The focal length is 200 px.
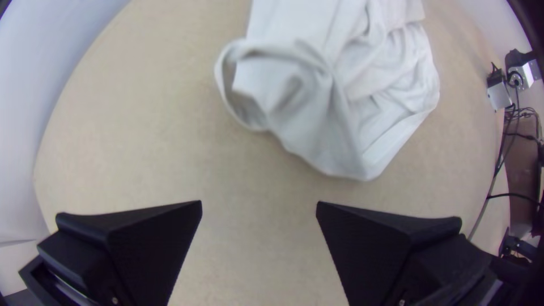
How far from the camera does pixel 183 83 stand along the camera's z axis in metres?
0.207

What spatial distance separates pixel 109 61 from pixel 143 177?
21.6cm

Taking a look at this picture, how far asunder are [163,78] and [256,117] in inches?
5.26

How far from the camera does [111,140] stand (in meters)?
0.214

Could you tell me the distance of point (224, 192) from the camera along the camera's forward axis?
0.196 metres

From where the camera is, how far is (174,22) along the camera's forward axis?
8.53 inches

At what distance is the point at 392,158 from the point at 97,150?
38.6 cm

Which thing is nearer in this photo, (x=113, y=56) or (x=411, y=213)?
(x=411, y=213)

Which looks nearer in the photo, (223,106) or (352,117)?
(352,117)

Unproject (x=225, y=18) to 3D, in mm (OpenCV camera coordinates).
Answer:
(-43, -182, 208)

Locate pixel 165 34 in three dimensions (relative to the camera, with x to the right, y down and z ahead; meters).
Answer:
(-0.132, -0.175, 0.216)

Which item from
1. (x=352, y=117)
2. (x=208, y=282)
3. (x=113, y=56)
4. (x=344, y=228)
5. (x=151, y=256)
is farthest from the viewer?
(x=113, y=56)

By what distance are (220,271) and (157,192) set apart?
117 mm

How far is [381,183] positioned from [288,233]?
11.5 cm

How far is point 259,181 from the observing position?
0.634ft

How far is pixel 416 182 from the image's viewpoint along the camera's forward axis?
0.576ft

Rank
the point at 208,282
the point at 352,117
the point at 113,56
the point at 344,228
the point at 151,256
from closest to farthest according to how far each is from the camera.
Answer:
the point at 151,256
the point at 344,228
the point at 352,117
the point at 208,282
the point at 113,56

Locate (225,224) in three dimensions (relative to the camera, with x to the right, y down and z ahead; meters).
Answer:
(-0.034, 0.071, 0.194)

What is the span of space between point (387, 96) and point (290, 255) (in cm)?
19.9

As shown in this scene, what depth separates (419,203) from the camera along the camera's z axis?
17.4 centimetres

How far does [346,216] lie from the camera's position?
3.02 inches

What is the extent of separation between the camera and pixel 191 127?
0.203 m
